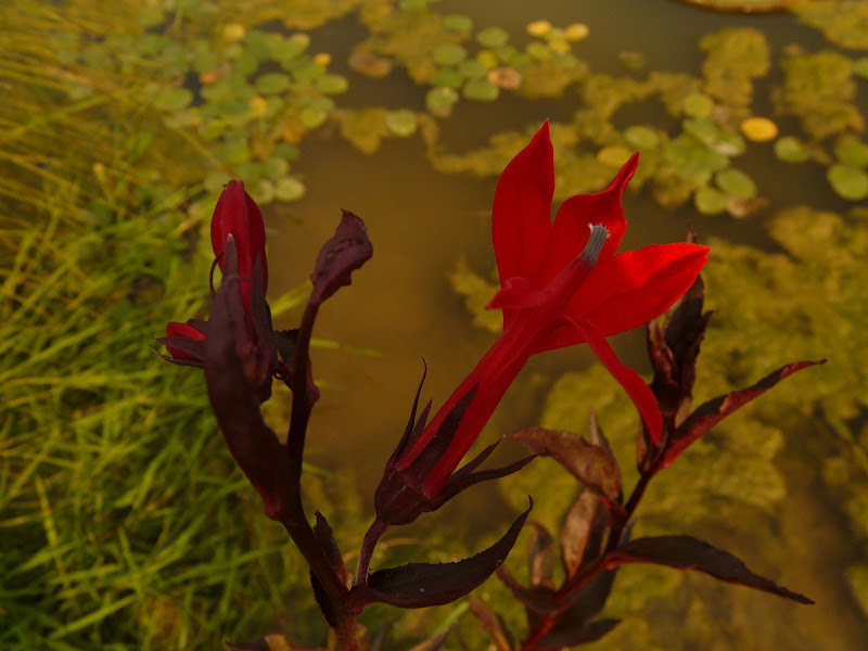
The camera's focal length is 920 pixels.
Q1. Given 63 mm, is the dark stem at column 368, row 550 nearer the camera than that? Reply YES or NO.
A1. NO

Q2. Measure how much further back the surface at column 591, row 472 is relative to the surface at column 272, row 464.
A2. ~53 mm

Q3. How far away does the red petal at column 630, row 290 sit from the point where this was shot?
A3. ~91 mm

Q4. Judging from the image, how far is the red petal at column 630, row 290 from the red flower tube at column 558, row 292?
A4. ~9 mm

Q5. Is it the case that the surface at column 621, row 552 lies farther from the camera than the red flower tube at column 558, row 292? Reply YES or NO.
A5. YES

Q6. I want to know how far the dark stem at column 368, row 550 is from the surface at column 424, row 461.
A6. ~11 mm

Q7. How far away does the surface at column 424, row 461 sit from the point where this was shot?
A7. ~91 mm

